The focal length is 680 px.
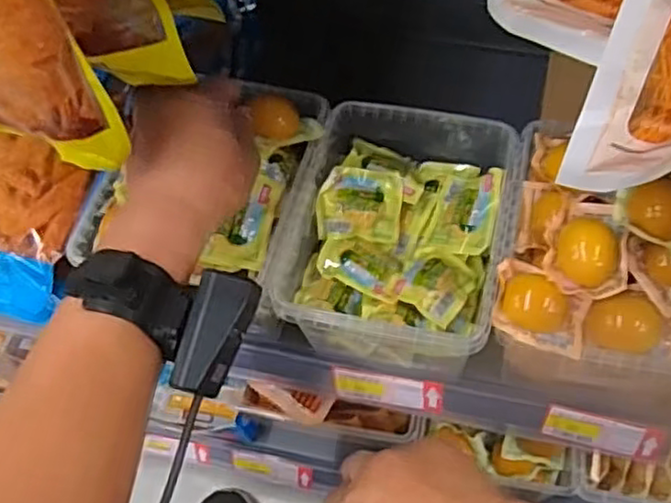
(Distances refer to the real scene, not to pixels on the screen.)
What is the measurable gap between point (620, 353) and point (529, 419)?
193 millimetres

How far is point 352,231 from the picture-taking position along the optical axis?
0.536 meters

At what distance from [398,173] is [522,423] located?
0.261 metres

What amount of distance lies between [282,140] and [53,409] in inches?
10.03

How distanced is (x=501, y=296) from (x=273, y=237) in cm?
16.8

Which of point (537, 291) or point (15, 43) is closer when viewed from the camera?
point (15, 43)

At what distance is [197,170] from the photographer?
1.382 feet

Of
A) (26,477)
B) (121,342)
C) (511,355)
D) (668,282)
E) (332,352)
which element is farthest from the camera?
(332,352)

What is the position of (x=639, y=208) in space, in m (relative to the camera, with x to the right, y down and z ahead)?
(0.201, -0.028, 0.429)

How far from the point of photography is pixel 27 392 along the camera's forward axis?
0.350 metres

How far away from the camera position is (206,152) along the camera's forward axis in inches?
16.84

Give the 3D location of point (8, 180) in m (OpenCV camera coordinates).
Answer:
(-0.252, -0.056, 0.554)

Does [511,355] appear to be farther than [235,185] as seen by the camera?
Yes

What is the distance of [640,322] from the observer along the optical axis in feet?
1.404

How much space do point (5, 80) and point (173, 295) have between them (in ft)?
0.456

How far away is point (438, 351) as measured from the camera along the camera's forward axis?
1.530 feet

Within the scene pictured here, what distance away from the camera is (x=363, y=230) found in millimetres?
536

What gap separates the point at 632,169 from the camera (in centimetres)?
25.5

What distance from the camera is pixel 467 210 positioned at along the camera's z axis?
53.2cm

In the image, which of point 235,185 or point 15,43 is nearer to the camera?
point 15,43

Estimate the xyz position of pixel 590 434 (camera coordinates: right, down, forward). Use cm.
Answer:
(20.6, 14.7, 53.0)

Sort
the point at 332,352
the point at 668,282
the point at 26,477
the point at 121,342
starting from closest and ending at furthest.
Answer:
the point at 26,477 < the point at 121,342 < the point at 668,282 < the point at 332,352

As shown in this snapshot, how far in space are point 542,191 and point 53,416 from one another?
1.128 feet
